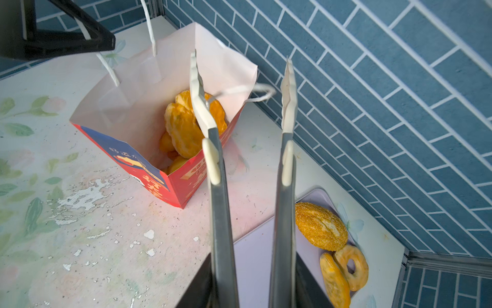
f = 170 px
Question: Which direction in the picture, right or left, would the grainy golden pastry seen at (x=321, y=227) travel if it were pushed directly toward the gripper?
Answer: Left

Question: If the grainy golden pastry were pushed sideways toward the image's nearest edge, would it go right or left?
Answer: Right

